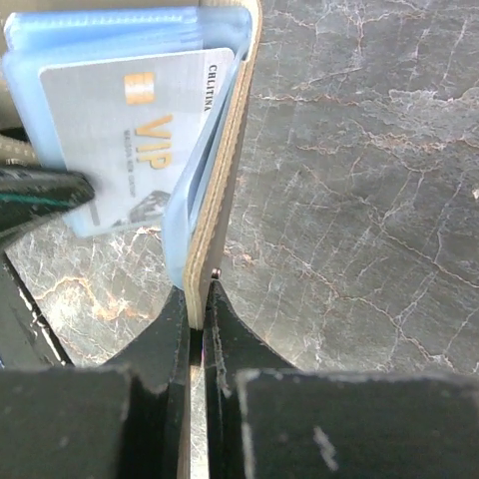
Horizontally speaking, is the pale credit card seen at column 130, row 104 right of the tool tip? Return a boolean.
false
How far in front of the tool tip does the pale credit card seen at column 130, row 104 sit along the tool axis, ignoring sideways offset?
3 cm
